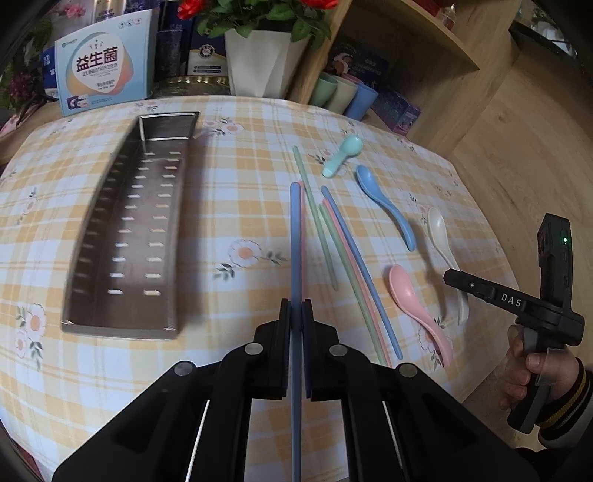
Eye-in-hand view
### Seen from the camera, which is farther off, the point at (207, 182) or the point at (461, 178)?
point at (461, 178)

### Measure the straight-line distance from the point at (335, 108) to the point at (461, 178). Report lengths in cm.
46.4

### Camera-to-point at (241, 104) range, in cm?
36.7

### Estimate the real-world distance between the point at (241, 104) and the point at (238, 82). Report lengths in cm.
7.1

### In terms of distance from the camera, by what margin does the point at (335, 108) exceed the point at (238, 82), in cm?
12.3

